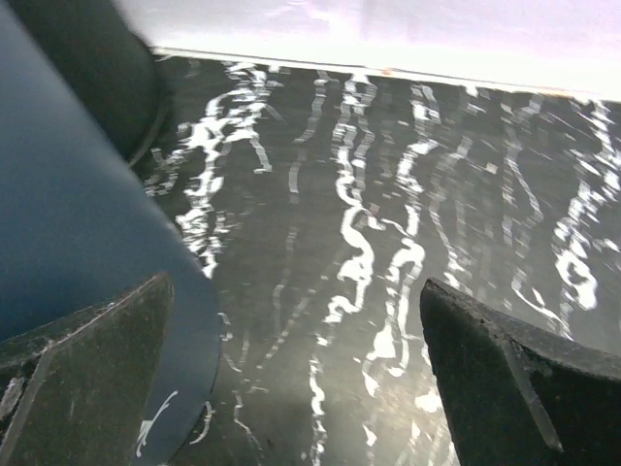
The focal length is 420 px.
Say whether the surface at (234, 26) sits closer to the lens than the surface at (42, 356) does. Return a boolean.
False
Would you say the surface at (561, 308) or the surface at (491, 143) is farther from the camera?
The surface at (491, 143)
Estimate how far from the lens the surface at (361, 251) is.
33.6 cm
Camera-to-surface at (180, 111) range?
39.5 cm
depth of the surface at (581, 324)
31.0 cm
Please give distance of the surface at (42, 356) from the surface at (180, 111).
35.7 cm
